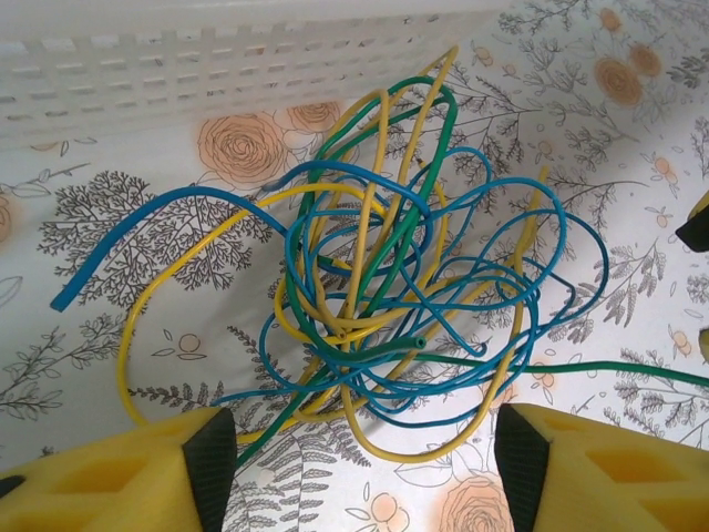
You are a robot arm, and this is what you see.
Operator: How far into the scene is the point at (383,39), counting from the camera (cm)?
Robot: I'd say 16.5 centimetres.
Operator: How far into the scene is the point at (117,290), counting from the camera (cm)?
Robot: I'd say 16.3 centimetres.
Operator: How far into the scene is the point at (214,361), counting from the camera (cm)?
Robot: I'd say 16.6 centimetres.
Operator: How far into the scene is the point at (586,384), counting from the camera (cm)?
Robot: I'd say 21.4 centimetres.
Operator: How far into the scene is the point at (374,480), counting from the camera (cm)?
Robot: I'd say 17.1 centimetres.
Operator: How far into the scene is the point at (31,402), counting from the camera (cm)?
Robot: I'd say 14.5 centimetres.
